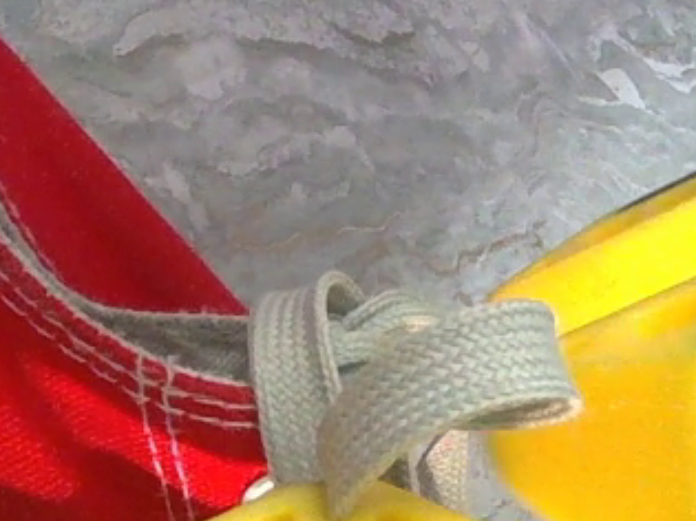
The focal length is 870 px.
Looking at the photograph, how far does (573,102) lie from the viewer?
1.135ft

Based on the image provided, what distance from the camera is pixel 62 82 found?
0.18 metres

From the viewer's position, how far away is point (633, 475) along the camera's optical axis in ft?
0.31

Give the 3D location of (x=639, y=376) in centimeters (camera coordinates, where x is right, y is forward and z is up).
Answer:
(3.0, 9.2, -1.2)

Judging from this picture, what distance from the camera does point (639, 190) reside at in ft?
1.17

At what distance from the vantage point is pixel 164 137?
19.4 centimetres

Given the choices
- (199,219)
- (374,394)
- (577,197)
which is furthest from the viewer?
(577,197)

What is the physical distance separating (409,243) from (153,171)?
0.08 m

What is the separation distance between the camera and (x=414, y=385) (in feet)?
0.26

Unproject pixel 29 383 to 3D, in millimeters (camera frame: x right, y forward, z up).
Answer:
(-35, 95, -13)

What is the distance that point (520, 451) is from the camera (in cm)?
10.9

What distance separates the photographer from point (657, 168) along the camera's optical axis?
14.83 inches

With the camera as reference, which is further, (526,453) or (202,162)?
(202,162)

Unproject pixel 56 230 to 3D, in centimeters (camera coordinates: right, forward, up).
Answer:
(-4.0, 11.8, 0.4)

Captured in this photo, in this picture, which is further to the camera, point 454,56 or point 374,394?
point 454,56

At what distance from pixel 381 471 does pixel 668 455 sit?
31 millimetres

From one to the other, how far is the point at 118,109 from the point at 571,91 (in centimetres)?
21.6

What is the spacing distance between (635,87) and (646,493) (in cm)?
33.4

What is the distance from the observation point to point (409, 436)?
79 mm

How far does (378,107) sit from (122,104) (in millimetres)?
89

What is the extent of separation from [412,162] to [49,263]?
0.512 feet

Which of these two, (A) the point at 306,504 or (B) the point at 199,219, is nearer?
(A) the point at 306,504

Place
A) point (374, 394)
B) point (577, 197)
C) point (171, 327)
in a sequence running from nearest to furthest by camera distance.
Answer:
point (374, 394)
point (171, 327)
point (577, 197)
